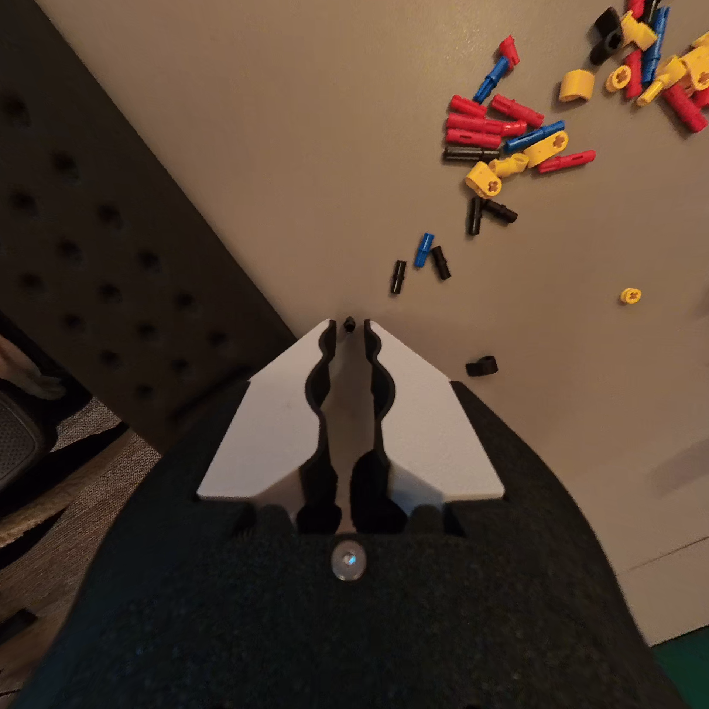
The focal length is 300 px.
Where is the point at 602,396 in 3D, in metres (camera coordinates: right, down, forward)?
(0.146, 0.024, 0.175)

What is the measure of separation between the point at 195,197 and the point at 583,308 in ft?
0.663

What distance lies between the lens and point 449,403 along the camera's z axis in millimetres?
87

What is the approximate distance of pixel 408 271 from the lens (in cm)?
15.0

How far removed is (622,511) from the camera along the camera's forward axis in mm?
204

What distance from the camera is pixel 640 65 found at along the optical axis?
12.2cm

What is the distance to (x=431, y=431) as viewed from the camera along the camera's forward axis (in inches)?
3.06

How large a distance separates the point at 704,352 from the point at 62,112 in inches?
12.77

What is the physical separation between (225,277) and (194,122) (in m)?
0.066

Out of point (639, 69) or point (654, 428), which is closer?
point (639, 69)

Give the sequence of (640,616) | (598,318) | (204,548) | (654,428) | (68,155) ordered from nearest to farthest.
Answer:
(204,548), (68,155), (598,318), (654,428), (640,616)

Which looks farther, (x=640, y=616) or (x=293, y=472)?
(x=640, y=616)

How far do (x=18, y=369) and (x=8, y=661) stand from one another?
217.1cm

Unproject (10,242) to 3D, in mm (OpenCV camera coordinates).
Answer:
(-143, -47, 124)

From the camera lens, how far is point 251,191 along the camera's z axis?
13.8 centimetres

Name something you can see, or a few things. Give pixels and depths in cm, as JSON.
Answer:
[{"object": "small black pin", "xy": [348, 324], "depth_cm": 14.8}, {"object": "black perforated panel", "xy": [96, 237], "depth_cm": 12.5}]

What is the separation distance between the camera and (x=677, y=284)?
154 millimetres

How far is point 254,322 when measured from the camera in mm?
141
